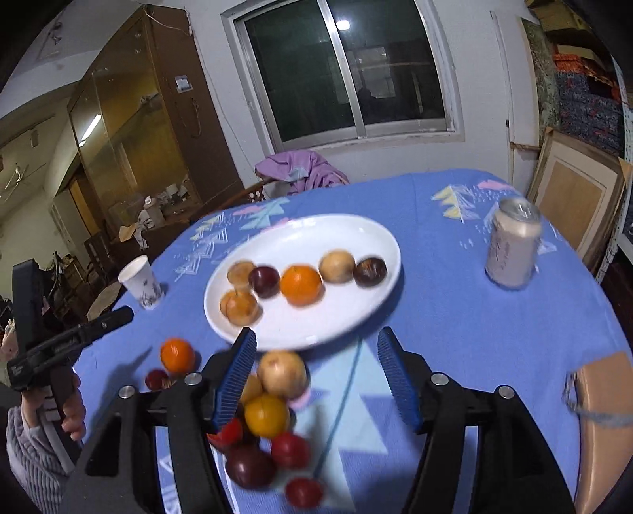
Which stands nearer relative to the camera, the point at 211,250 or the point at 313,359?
the point at 313,359

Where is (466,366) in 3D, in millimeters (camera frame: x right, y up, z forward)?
(132, -86, 176)

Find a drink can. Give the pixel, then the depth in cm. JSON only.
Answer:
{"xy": [512, 247], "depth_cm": 19.2}

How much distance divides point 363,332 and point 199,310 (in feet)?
0.825

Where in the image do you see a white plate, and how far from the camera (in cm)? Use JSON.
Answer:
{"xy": [317, 237], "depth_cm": 38.9}

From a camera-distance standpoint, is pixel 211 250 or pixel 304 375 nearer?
pixel 304 375

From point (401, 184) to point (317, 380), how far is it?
0.452 metres

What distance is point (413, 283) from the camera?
0.277 meters

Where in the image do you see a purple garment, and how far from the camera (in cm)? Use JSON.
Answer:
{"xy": [301, 170], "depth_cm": 106.7}

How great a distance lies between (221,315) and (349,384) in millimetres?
174

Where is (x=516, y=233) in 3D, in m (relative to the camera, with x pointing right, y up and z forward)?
(0.199, 0.036, 0.182)

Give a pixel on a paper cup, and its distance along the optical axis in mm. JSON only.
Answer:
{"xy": [141, 281], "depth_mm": 349}

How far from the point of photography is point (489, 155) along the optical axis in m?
1.008

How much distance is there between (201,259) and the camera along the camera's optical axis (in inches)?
19.14

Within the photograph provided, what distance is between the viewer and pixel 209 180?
1.217 meters

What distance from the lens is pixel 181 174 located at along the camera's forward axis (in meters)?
1.111

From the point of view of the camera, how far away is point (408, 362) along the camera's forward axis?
8.6cm

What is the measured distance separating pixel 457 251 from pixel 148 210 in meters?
1.498

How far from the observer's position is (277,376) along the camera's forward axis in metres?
0.188

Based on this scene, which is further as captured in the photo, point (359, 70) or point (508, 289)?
point (359, 70)

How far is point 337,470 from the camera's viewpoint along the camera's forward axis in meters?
0.138

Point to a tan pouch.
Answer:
[601, 395]
